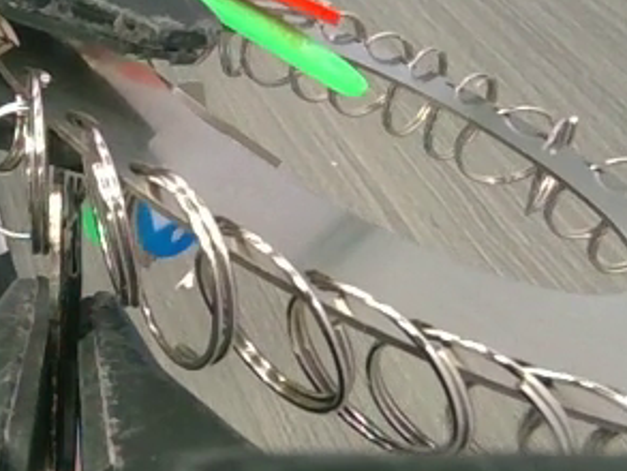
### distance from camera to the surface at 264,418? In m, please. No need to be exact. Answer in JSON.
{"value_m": 0.49}

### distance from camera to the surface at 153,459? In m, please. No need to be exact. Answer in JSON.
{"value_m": 0.08}

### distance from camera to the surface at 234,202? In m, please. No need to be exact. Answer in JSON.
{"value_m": 0.11}

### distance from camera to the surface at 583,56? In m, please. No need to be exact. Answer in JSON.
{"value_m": 0.67}

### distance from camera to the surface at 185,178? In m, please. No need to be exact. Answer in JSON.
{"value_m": 0.11}

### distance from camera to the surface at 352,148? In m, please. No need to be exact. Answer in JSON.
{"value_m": 0.62}

